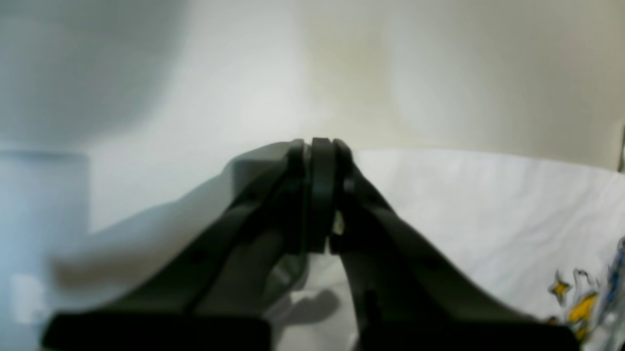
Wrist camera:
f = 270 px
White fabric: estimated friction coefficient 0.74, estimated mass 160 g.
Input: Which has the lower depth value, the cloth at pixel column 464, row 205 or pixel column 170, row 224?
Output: Should be pixel column 170, row 224.
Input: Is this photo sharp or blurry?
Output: It is blurry, with soft edges throughout.
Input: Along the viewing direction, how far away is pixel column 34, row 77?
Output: Maybe 3.1 inches.
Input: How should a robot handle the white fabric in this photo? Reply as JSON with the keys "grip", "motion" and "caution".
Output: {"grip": "pinch a fold or edge gently but firmly", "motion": "lift slowly and smoothly", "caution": "avoid snagging or dragging the fabric"}
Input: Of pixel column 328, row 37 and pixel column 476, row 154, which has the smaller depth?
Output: Looks like pixel column 328, row 37.
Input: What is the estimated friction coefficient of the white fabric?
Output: It is 0.74.
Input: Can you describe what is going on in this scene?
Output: The dark fingers of a gripper reach in from the bottom of the view over some white fabric. The fabric lies on a pale, plain surface, and part of a yellow-orange and dark pattern shows at the lower right. Soft shadows fall across the left side.
